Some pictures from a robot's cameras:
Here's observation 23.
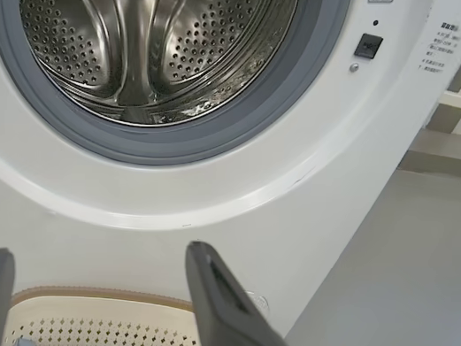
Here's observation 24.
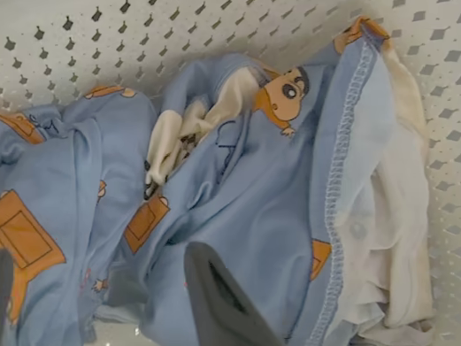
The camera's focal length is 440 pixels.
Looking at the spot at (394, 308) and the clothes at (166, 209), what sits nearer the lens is the clothes at (166, 209).
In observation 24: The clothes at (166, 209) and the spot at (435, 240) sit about 14.5 cm from each other.
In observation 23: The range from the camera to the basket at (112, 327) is 51.3 cm.
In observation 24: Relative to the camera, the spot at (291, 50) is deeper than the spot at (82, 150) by 3.6 cm.
